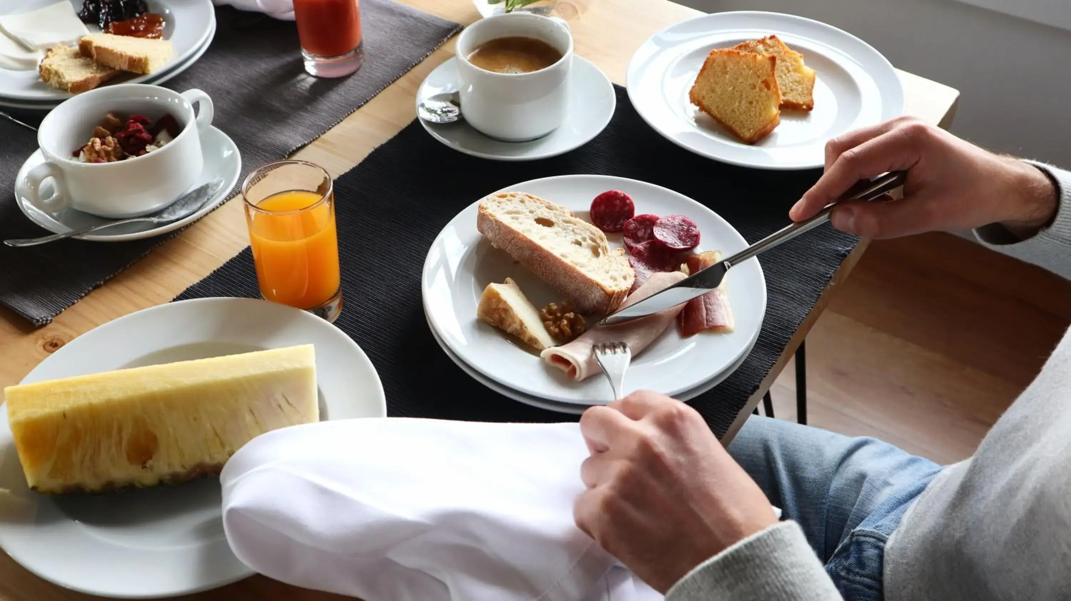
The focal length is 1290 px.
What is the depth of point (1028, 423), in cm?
80.2
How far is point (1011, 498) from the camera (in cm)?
77.3
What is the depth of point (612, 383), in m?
0.809
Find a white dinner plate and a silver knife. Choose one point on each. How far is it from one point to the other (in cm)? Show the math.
White dinner plate: pixel (521, 364), depth: about 82.5 cm
Silver knife: pixel (755, 248), depth: about 86.7 cm
Offset across the image: about 17.4 cm
Depth offset = 86.7 - 82.5 = 4.2 cm
Distance = sqrt(offset across the image^2 + depth offset^2) = sqrt(17.4^2 + 4.2^2) = 17.9 cm
